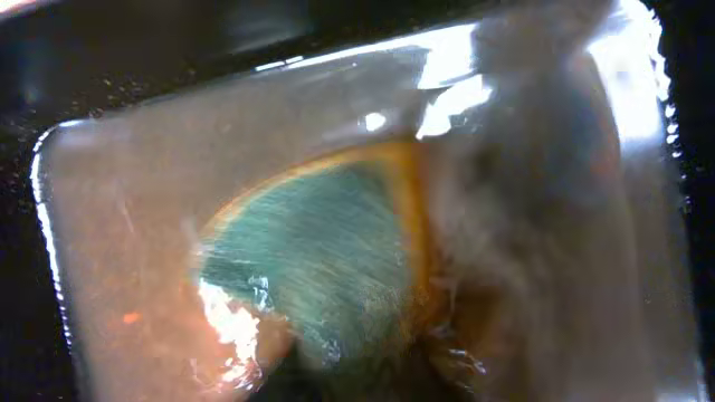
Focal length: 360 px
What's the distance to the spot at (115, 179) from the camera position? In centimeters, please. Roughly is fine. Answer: It's 10 cm away.
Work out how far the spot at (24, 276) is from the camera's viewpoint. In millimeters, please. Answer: I'd say 105 mm.
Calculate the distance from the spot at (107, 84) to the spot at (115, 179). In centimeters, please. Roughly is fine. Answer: roughly 3 cm
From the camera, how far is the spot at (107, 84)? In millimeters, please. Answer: Roughly 92 mm.
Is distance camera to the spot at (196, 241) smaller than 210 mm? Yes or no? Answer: yes
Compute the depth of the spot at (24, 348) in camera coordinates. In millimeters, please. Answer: About 102 mm.
